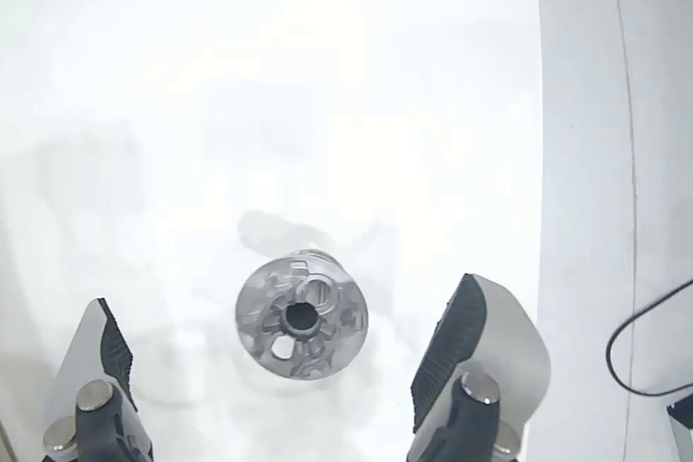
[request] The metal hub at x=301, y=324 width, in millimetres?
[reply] 56mm
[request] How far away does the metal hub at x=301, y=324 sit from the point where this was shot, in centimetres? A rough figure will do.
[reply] 16cm
